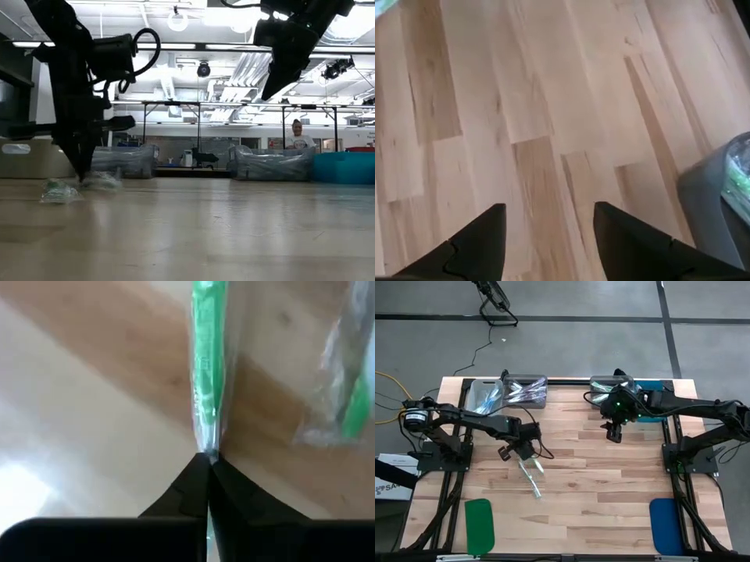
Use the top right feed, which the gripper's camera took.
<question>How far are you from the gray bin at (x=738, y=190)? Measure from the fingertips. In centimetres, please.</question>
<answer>approximately 19.5 cm</answer>
